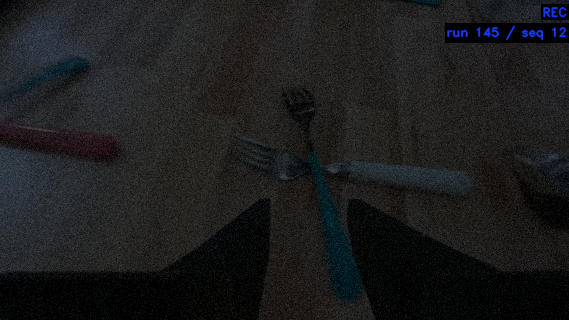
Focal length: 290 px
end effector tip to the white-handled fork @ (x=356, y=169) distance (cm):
10.1
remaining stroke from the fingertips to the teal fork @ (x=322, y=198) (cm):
7.6
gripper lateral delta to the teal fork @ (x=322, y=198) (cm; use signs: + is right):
+1.3
